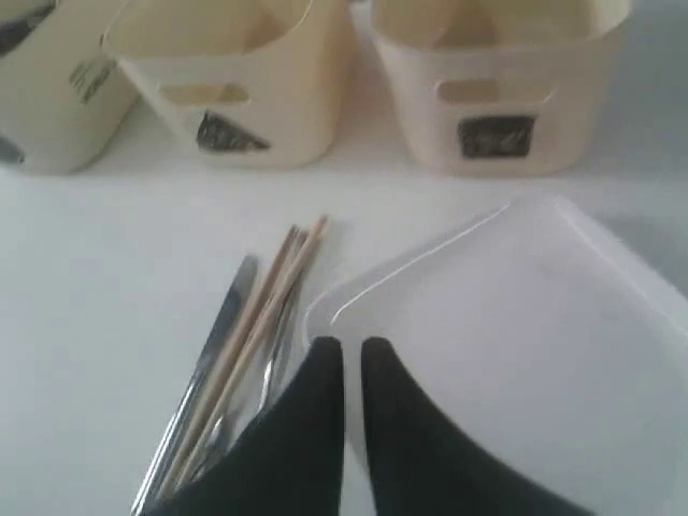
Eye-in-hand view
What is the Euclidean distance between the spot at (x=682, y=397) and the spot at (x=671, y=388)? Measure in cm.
~0.7 centimeters
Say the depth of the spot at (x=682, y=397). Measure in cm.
~33.1 centimeters
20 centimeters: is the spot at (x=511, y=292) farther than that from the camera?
yes
